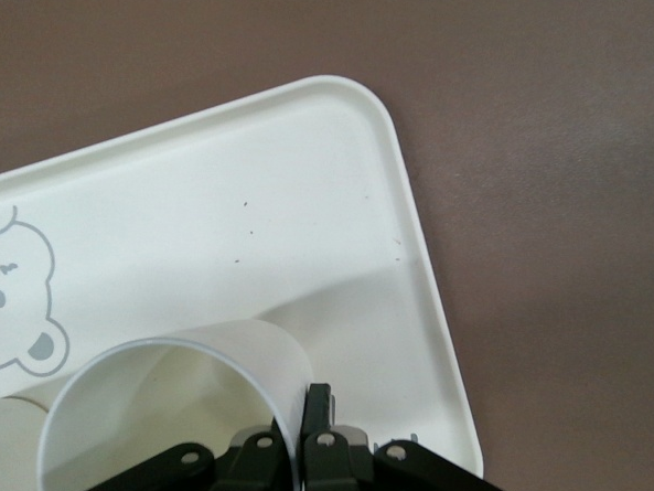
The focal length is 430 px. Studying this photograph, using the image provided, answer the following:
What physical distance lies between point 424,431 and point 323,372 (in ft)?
0.19

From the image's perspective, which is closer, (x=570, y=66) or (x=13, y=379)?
(x=570, y=66)

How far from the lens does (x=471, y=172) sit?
20.6 centimetres

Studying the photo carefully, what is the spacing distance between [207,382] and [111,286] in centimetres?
7.4

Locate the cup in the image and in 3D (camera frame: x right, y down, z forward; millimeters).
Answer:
[177, 394], at (-66, 66, 188)

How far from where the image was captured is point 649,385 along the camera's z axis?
7.88 inches

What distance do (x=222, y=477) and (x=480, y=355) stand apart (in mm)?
143

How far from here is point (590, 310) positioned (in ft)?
0.66

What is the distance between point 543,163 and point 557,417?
0.12 metres

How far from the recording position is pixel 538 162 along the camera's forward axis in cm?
20.3

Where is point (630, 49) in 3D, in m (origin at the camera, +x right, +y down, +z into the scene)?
(0.143, -0.093, 0.199)

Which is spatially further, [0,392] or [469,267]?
[0,392]

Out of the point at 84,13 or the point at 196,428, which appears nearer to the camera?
the point at 196,428

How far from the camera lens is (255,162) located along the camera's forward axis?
0.21 meters

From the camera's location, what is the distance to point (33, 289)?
225 millimetres

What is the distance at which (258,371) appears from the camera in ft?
0.41

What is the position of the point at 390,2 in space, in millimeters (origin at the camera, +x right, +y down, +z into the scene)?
(31, -119, 208)

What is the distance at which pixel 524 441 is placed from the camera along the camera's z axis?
0.21 metres
